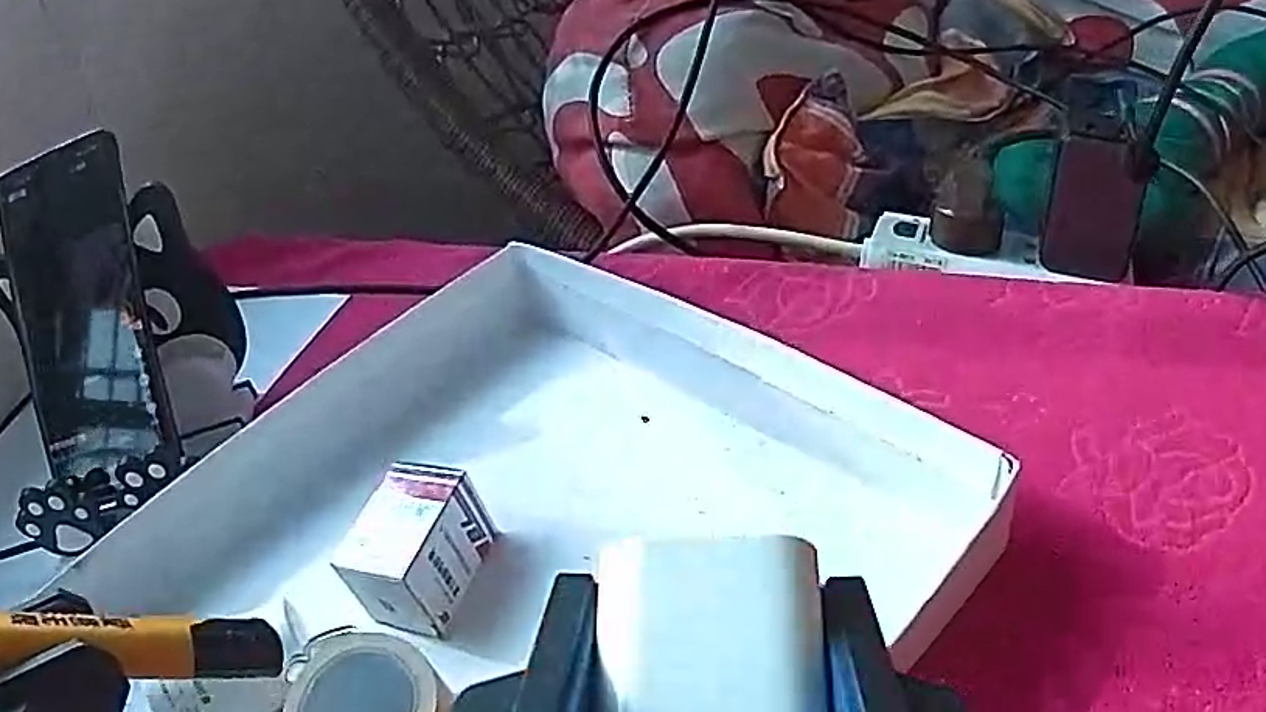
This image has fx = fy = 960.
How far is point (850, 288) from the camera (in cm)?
40.8
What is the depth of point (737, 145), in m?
0.463
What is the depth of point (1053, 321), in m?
0.363
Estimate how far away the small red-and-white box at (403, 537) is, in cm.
32.2
